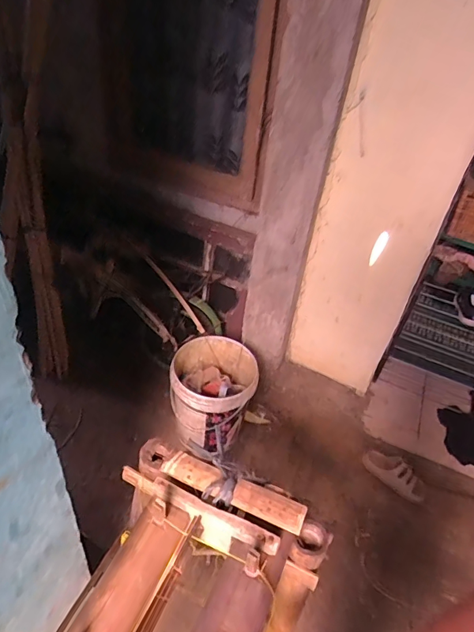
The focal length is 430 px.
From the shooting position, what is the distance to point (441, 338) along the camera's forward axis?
6.423ft

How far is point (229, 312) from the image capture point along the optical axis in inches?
74.94

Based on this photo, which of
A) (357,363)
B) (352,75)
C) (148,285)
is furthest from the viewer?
(357,363)

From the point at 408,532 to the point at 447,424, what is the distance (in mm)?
601

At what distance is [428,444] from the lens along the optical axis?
72.99 inches

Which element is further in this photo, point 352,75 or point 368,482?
point 368,482

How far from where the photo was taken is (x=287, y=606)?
2.409 ft

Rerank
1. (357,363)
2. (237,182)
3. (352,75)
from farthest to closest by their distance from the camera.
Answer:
(357,363) > (237,182) > (352,75)

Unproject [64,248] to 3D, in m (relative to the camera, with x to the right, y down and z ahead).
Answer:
(-0.709, -0.277, 1.778)

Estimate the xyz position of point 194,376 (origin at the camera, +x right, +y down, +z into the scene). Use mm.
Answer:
(-160, 225, 1608)

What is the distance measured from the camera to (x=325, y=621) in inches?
54.01

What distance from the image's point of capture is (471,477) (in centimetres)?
176.8

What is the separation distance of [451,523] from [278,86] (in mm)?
1634

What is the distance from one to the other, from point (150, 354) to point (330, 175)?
1093mm

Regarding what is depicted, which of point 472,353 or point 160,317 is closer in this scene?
point 160,317

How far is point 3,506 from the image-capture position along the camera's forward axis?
685mm

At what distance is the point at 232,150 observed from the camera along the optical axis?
1.67 meters

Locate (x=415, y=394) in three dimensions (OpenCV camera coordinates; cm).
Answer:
(84.4, 37.0, 204.0)

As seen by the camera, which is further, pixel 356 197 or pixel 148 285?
pixel 148 285

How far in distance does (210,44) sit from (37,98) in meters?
0.65

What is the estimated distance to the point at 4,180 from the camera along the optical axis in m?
1.67

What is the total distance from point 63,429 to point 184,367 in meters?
0.55

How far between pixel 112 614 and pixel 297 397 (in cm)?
150.9
